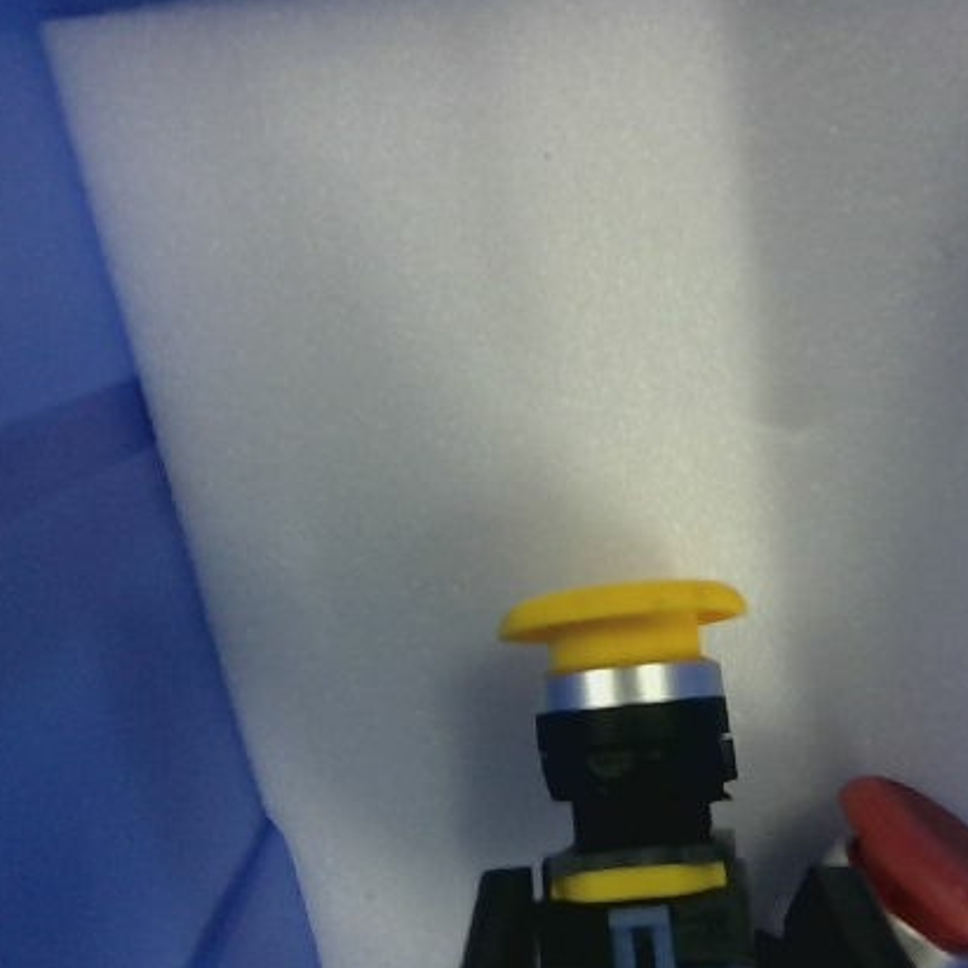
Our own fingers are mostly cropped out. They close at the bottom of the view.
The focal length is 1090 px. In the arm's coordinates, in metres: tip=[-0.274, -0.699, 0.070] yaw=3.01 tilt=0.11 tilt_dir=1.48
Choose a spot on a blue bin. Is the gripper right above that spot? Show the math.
Blue bin: at (24, 797)
Spot straight below the gripper: (670, 931)
Offset right in the picture ≈ -0.080 m
Offset up in the picture ≈ 0.033 m
Picture right, in the arm's axes = (cos(yaw), sin(yaw)) = (cos(3.01), sin(3.01)) = (-0.991, 0.131)
Picture up, in the arm's axes = (-sin(yaw), cos(yaw)) = (-0.131, -0.991)
Move = offset right × picture right + offset up × picture up = -0.080 × (-0.991, 0.131) + 0.033 × (-0.131, -0.991) = (0.075, -0.043) m
Target = tip + move = (-0.274, -0.699) + (0.075, -0.043) = (-0.199, -0.742) m
Distance to move = √(0.075² + (-0.043)²) = 0.086 m
Lined up (within 0.02 m)? 0.086 ≥ 0.02, so no
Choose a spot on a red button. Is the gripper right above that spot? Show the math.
Red button: at (943, 863)
Spot straight below the gripper: (670, 931)
Offset right in the picture ≈ 0.047 m
Offset up in the picture ≈ -0.002 m
Picture right, in the arm's axes = (cos(yaw), sin(yaw)) = (cos(3.01), sin(3.01)) = (-0.991, 0.131)
Picture up, in the arm's axes = (-sin(yaw), cos(yaw)) = (-0.131, -0.991)
Move = offset right × picture right + offset up × picture up = 0.047 × (-0.991, 0.131) + (-0.002) × (-0.131, -0.991) = (-0.046, 0.008) m
Target = tip + move = (-0.274, -0.699) + (-0.046, 0.008) = (-0.320, -0.691) m
Distance to move = √((-0.046)² + 0.008²) = 0.047 m
Lined up (within 0.02 m)? 0.047 ≥ 0.02, so no
